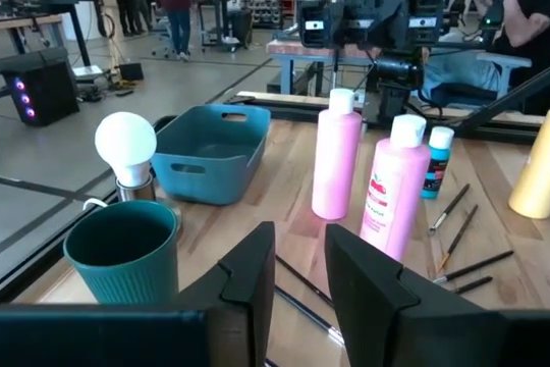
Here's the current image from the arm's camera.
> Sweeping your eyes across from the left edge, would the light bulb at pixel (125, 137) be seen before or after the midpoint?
before
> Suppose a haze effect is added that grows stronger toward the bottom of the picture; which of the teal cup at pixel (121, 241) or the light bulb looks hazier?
the teal cup
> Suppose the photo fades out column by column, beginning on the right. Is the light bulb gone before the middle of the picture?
no
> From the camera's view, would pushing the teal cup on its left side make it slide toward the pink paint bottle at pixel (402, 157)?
yes
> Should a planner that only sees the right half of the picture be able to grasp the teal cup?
no
